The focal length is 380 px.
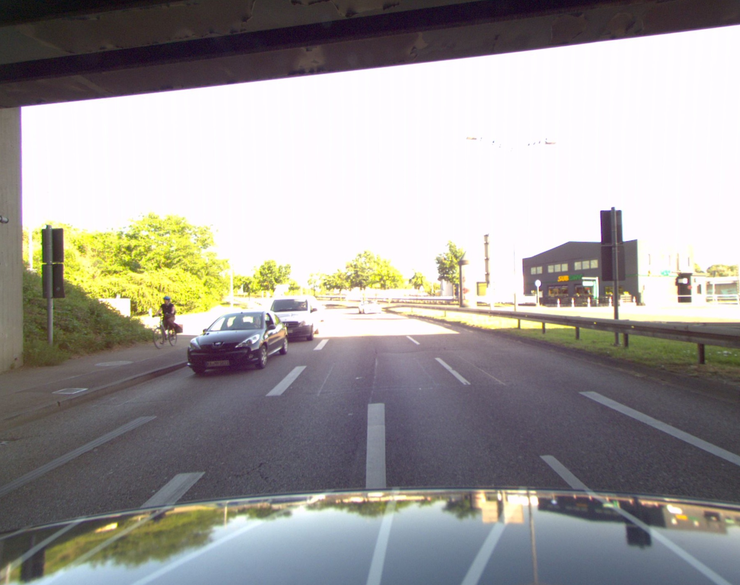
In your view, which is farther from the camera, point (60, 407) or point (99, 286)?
point (99, 286)

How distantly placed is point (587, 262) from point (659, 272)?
7.66 m

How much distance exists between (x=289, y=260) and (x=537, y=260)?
36.9 meters

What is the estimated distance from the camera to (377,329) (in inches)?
821

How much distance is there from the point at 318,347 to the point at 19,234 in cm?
833

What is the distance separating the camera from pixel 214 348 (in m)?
8.69

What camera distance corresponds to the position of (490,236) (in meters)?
23.4

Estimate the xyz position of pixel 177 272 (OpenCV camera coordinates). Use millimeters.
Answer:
(-22997, -2422, 47681)

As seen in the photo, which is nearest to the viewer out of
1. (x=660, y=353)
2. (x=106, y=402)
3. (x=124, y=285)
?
(x=106, y=402)

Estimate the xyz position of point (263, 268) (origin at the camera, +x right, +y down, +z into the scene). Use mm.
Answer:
(-15448, -3478, 57289)

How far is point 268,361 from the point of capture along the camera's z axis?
9.79 metres

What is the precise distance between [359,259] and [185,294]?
25.2m

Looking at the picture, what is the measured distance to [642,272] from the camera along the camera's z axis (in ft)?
128

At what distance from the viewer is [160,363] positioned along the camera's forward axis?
415 inches

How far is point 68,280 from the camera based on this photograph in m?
44.5

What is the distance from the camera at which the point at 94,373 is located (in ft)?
30.1

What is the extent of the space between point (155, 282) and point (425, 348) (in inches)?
1613

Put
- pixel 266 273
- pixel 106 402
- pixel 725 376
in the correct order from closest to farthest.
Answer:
pixel 725 376
pixel 106 402
pixel 266 273

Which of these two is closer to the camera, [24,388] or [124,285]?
[24,388]

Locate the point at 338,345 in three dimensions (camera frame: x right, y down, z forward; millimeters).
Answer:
(-1073, 1981, 14193)

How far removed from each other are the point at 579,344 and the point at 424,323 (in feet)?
43.3

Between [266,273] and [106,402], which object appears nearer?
[106,402]

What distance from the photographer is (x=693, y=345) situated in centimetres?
599
